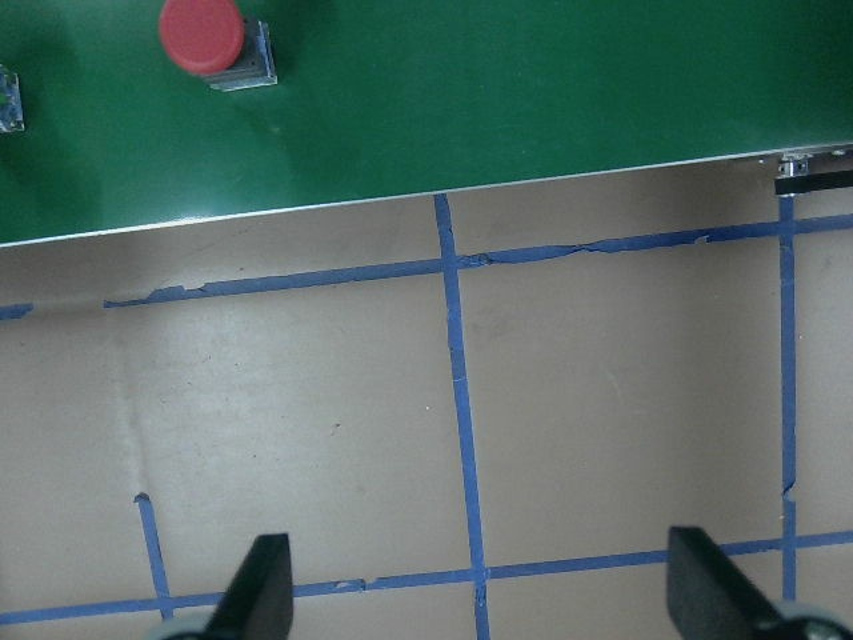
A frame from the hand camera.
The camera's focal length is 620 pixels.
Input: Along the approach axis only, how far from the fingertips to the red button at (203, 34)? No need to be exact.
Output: 0.15 m.
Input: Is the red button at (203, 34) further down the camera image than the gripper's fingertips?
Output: No.
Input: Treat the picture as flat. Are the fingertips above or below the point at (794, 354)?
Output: Below.
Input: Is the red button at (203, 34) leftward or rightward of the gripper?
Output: Left.
